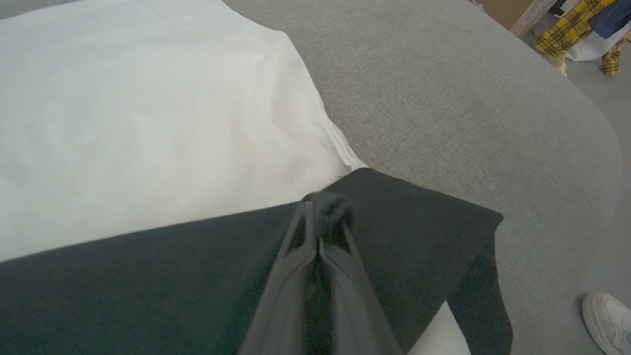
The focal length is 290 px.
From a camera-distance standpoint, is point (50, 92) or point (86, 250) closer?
point (86, 250)

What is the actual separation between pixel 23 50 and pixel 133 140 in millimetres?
118

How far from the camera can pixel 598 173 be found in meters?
0.250

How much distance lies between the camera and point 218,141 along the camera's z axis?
7.03 inches

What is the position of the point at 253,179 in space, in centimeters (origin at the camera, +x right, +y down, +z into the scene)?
(-3.6, 0.1, 17.0)

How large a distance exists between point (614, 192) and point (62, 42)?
0.472 metres

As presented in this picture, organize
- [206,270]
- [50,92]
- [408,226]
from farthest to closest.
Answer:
[50,92] → [408,226] → [206,270]

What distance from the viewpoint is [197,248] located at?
0.136 metres

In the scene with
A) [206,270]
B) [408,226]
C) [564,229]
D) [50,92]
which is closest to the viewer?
[206,270]

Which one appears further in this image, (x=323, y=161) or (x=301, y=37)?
(x=301, y=37)

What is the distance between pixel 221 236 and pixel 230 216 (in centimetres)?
1.2

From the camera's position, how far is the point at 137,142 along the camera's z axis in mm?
170

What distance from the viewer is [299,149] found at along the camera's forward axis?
0.183 meters

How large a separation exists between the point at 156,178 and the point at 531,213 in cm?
25.8

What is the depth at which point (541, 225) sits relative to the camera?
20.9 centimetres

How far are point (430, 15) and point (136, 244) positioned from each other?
0.355 metres

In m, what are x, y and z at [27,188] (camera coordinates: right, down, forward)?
(-0.146, 0.005, 0.147)

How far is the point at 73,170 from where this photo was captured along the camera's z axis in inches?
6.13

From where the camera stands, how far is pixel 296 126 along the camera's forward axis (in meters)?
0.193

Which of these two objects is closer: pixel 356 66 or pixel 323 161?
pixel 323 161

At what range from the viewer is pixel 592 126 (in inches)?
10.96

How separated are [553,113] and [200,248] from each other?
1.112 feet

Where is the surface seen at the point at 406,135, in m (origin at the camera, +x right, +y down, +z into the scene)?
(0.069, -0.032, 0.217)
